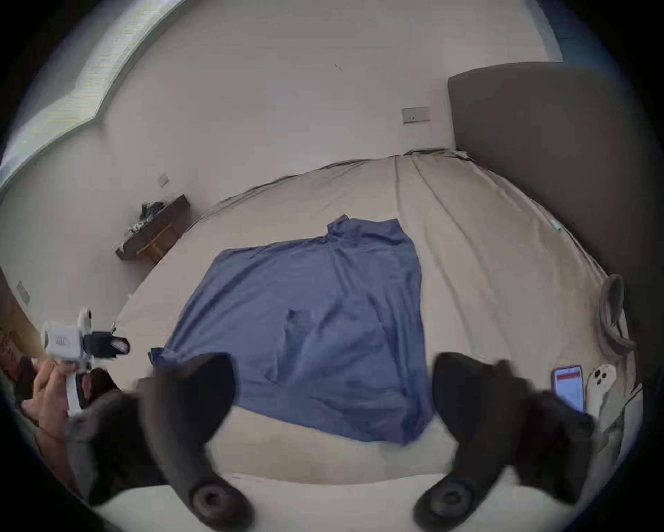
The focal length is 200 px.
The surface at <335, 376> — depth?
27.5 centimetres
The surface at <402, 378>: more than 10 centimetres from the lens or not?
yep
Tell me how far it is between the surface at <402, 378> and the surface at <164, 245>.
197.5 centimetres
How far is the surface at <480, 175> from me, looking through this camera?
65.2 centimetres
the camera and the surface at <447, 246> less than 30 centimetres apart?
nope
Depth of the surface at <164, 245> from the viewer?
134.5 centimetres
